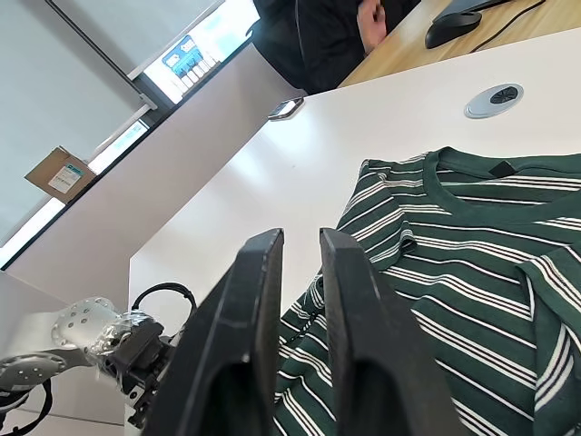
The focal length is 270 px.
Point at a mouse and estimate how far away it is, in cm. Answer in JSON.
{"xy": [450, 26], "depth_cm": 48.5}
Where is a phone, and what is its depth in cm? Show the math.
Pixel: (287, 108)
Opposite edges: (275, 120), (296, 98)
Size in the image = √((296 − 275)² + (120 − 98)²) = 30 px
Physical size ≈ 9.0 cm
Distance = focal length × physical size / size in the image = 270 × 9.0 / 30 = 81.0 cm
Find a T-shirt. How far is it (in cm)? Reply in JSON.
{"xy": [478, 247], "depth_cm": 21.0}
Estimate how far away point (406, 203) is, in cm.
28.6
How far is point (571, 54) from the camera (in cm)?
27.6
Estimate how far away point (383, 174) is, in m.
0.334
